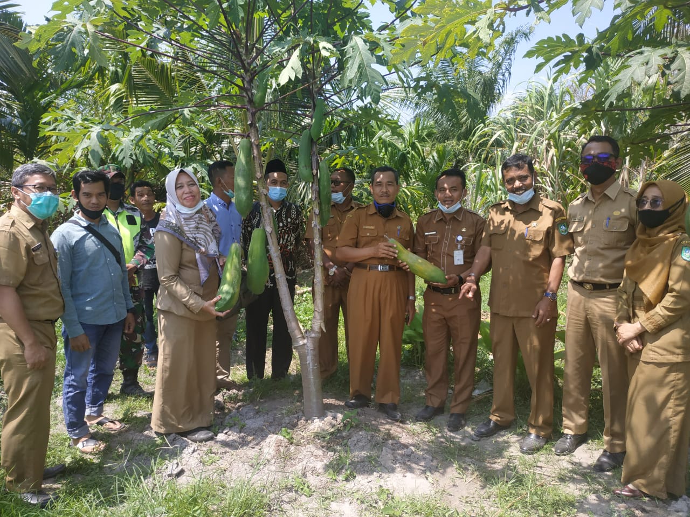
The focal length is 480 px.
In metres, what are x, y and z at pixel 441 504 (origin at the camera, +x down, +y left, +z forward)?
(1.55, -0.61, 3.03)

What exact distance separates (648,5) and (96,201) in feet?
12.6

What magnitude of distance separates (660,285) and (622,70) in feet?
4.45

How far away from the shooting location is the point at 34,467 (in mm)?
3037

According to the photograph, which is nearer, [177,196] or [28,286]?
[28,286]

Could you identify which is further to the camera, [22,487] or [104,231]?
[104,231]

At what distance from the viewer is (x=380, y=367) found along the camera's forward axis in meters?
4.27

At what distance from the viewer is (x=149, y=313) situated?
5.54 m

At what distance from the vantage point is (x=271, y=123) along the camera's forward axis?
702 centimetres

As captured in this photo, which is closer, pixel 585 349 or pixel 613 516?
pixel 613 516

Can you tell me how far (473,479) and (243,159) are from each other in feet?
9.04

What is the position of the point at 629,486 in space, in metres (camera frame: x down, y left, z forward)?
(1.48, -1.85, 3.13)

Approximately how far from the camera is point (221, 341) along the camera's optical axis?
485 centimetres

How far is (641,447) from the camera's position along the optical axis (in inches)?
121

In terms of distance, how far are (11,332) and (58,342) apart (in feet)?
13.4

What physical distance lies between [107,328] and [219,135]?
5.22 metres

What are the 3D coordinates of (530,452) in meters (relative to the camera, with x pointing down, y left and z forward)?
(1.49, -1.42, 3.69)

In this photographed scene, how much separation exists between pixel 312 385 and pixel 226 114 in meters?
6.02

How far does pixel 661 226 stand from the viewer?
3.11 meters

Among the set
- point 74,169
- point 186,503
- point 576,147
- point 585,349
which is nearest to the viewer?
point 186,503

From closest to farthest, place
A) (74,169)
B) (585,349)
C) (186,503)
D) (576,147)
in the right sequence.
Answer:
1. (186,503)
2. (585,349)
3. (74,169)
4. (576,147)

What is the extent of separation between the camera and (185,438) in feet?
12.3

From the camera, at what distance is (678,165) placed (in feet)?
19.7
